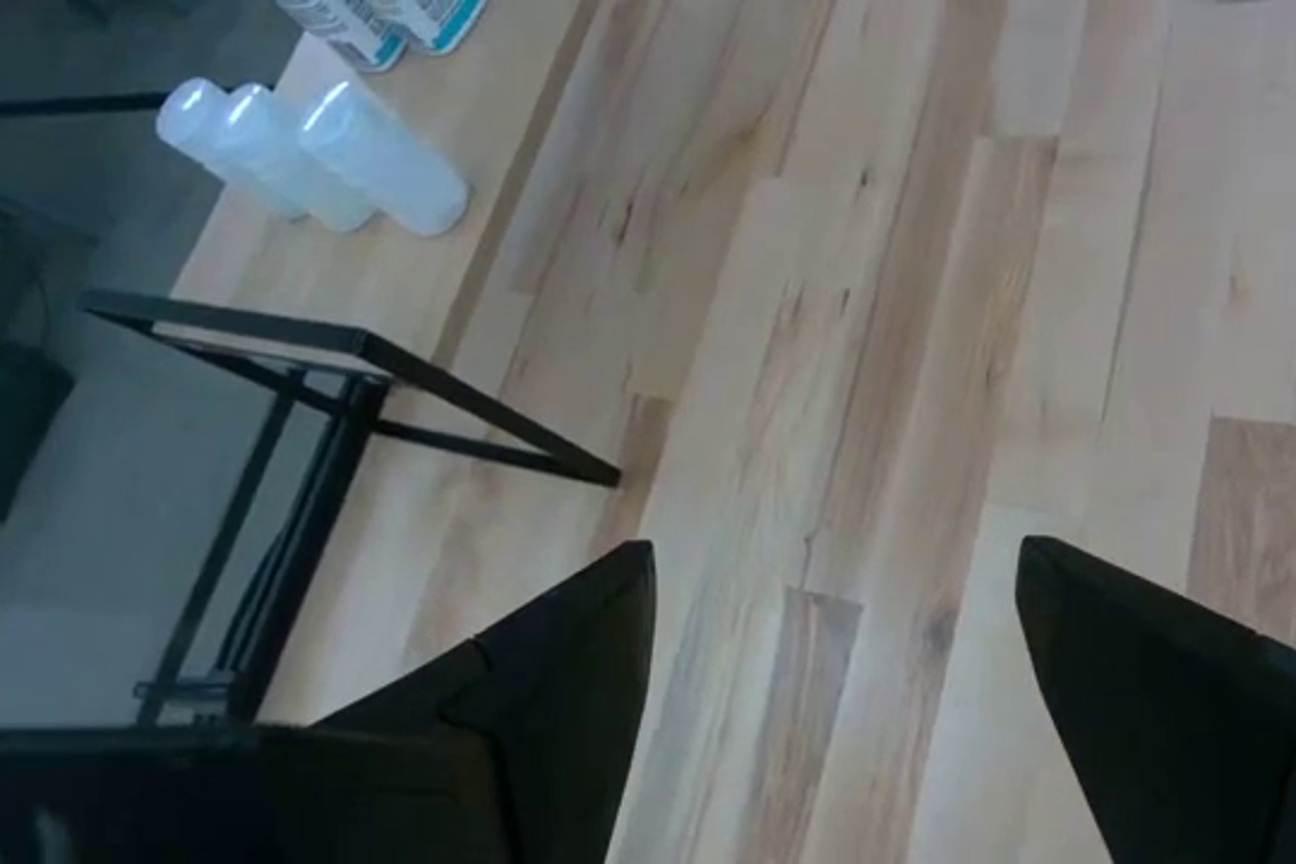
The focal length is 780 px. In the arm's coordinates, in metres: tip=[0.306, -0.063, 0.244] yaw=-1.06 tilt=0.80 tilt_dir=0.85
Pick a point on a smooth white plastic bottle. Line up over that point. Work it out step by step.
Smooth white plastic bottle: at (188, 123)
Spot straight below the gripper: (986, 698)
Offset right in the image ≈ -0.286 m
Offset up in the image ≈ 0.226 m
Image right, in the arm's axes = (cos(yaw), sin(yaw)) = (cos(-1.06), sin(-1.06)) = (0.489, -0.872)
Image up, in the arm's axes = (-sin(yaw), cos(yaw)) = (0.872, 0.489)
Move = offset right × image right + offset up × image up = -0.286 × (0.489, -0.872) + 0.226 × (0.872, 0.489) = (0.057, 0.360) m
Goal = tip + move = (0.306, -0.063) + (0.057, 0.360) = (0.363, 0.297) m
Distance to move = √(0.057² + 0.360²) = 0.364 m
Lined up already (within 0.02 m)? 0.364 ≥ 0.02, so no
